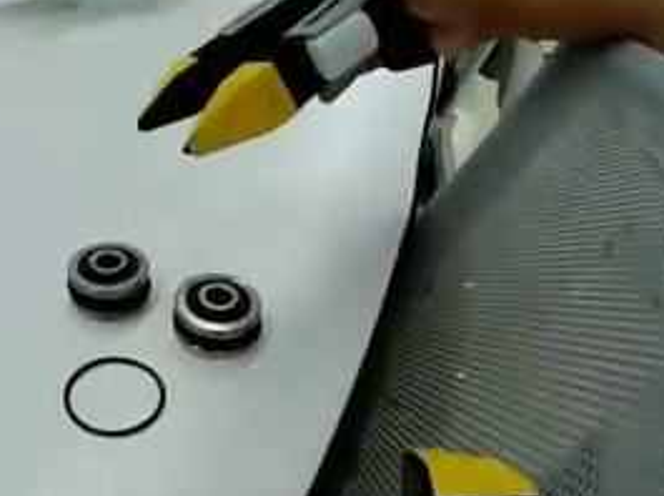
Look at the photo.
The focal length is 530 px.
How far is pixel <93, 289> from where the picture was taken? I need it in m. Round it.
About 0.24 m.

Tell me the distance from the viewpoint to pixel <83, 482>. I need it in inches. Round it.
About 7 in.

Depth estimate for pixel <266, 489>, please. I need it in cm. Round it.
About 19 cm.

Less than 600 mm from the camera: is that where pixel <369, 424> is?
Yes.

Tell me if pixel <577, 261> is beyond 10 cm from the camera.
Yes.

